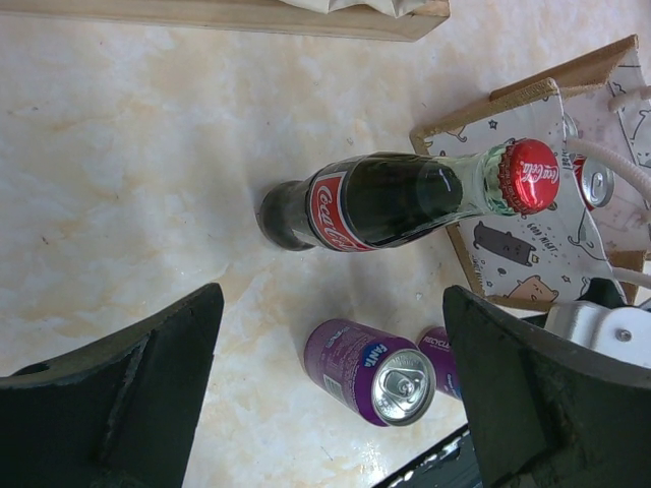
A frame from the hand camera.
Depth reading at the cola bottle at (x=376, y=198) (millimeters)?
201 mm

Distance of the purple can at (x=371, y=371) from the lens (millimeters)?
269 mm

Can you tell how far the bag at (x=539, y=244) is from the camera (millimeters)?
363 mm

